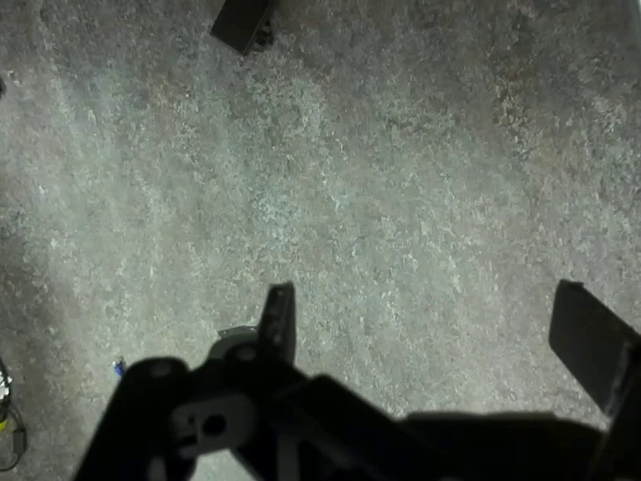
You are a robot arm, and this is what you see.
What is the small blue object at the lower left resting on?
The small blue object is resting on the mottled grey floor.
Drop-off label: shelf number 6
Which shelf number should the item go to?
The item should go to shelf number 6.
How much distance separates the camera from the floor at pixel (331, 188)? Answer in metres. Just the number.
0.919
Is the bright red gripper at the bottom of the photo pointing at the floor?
The gripper at the bottom is black, not bright red, and it is over the floor.
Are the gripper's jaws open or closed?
The gripper's jaws are open, with a wide gap between them.
